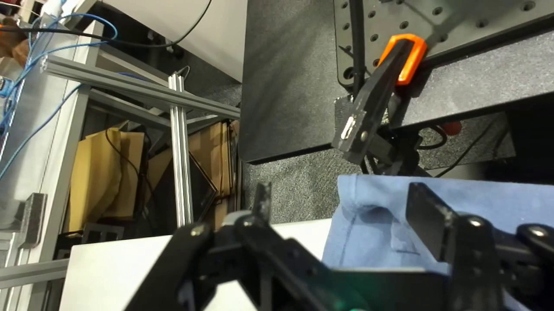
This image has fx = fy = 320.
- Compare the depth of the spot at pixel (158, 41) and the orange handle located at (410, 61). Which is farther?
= spot at pixel (158, 41)
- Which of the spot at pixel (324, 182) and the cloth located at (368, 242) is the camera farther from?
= spot at pixel (324, 182)
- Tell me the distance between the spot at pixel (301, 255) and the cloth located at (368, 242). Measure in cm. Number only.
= 17.9
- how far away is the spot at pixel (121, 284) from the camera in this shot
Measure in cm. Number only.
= 47.1
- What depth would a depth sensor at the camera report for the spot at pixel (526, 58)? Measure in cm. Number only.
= 22.0
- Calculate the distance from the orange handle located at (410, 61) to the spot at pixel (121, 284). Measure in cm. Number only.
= 48.2
